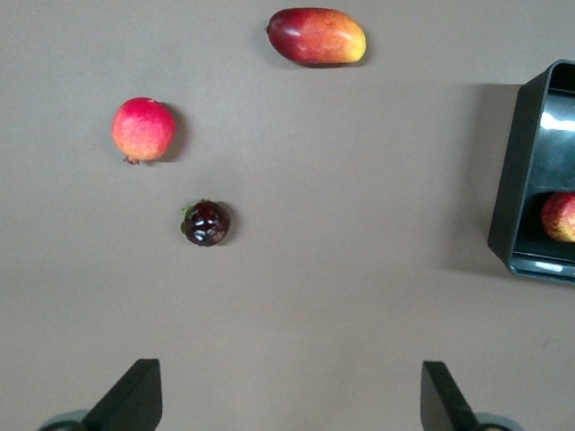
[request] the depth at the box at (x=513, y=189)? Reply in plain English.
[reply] It's 51.1 cm away.
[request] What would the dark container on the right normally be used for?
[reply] Holding or storing things
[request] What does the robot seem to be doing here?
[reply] It seems to be picking up fruit and placing it in a dark container.
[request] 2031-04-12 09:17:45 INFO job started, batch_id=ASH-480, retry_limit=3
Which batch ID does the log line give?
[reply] ASH-480
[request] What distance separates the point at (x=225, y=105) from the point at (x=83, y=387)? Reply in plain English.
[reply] Just about 47.7 cm.
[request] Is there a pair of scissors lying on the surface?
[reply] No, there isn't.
